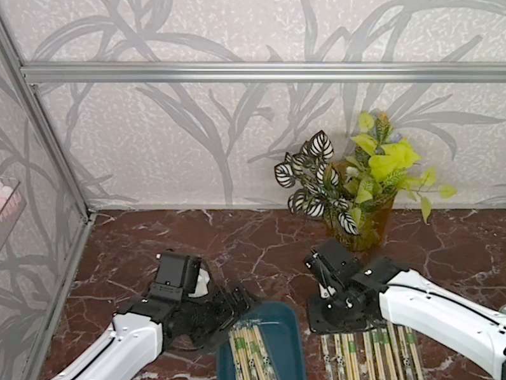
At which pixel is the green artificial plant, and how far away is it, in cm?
(376, 166), 97.9 cm
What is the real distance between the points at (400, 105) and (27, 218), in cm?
86.3
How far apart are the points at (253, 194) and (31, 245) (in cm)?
54.0
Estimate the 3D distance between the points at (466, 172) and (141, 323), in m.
0.920
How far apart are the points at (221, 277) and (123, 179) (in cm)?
37.7
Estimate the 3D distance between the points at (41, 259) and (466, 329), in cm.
96.6
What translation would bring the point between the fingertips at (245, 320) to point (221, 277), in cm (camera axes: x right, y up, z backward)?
-7.5, 6.6, -21.4
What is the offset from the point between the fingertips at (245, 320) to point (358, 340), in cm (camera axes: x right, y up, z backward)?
22.7, -5.8, -11.1
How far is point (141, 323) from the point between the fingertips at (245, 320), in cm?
29.6
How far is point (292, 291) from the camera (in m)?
1.067
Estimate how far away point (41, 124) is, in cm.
103.1
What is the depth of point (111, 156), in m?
1.145
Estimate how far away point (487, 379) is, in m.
0.933
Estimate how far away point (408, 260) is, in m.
1.152
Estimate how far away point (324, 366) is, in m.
0.944
